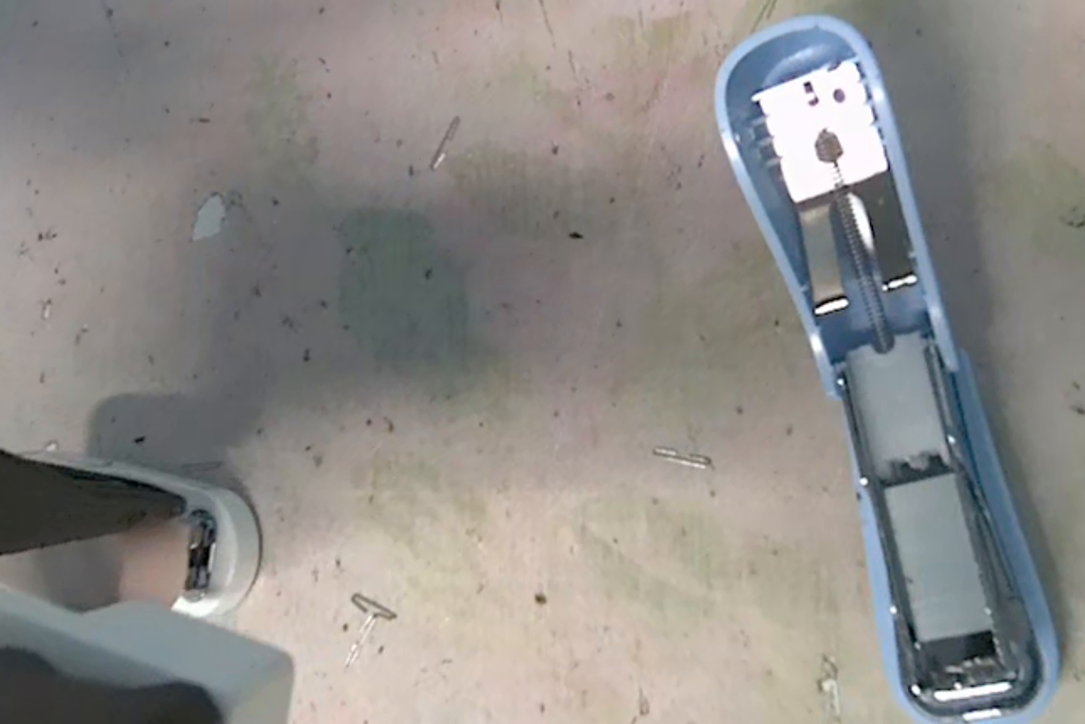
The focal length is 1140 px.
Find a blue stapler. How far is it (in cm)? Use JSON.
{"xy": [798, 103], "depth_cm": 18.9}
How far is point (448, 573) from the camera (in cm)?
24.1
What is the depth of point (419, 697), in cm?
23.9
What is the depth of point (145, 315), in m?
0.293
